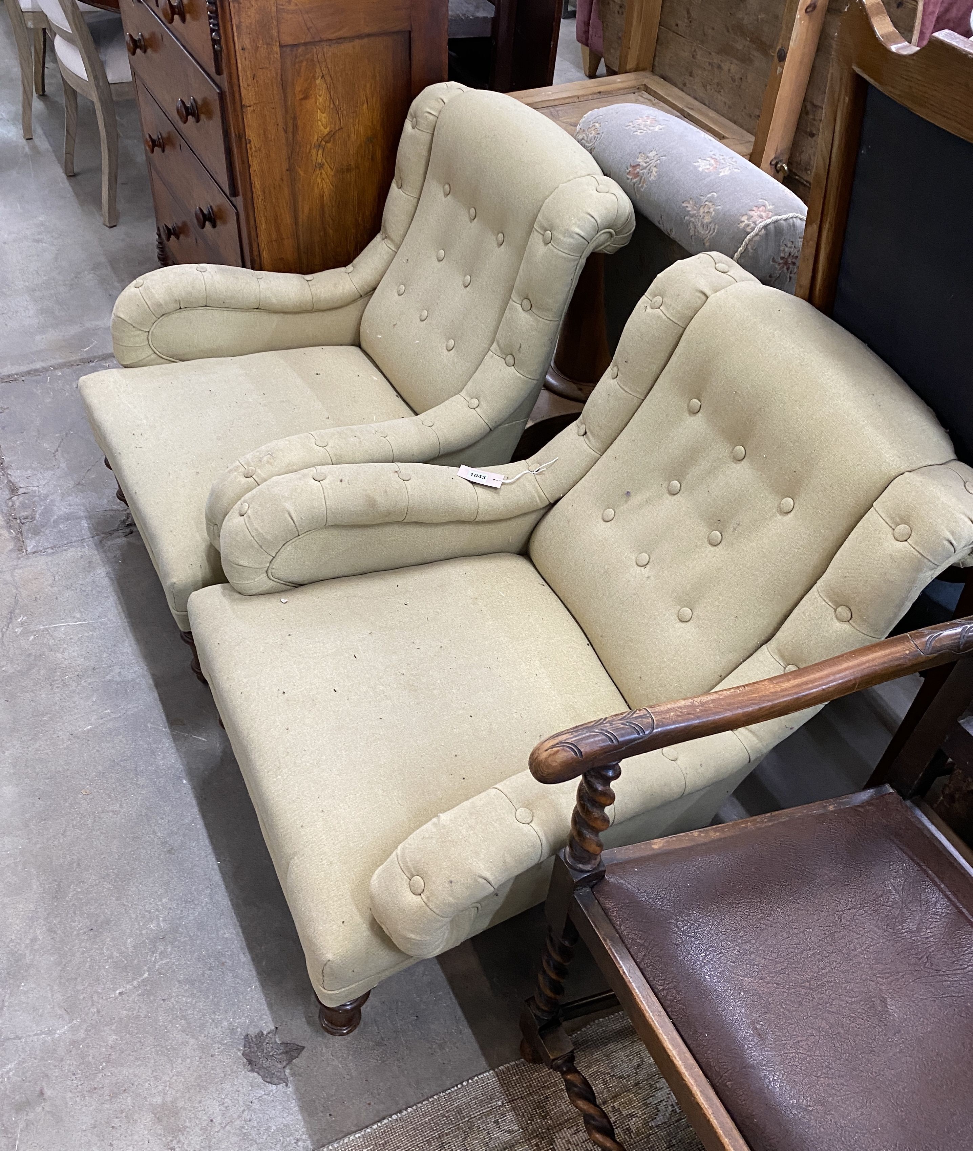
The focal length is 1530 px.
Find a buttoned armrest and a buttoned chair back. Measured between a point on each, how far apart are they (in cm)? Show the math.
Buttoned armrest: pixel (370, 522), depth ≈ 230.9 cm
Buttoned chair back: pixel (485, 253), depth ≈ 257.8 cm
Gap in the image plane ≈ 49.3 cm
Depth gap = 257.8 - 230.9 = 26.9 cm
Total distance = √(gap in the image plane² + depth gap²) = √(49.3² + 26.9²) = 56.2 cm
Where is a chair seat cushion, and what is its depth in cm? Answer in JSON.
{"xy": [386, 724], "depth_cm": 217.1}
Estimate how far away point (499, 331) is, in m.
2.536
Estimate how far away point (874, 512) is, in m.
1.986
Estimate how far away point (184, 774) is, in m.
2.490
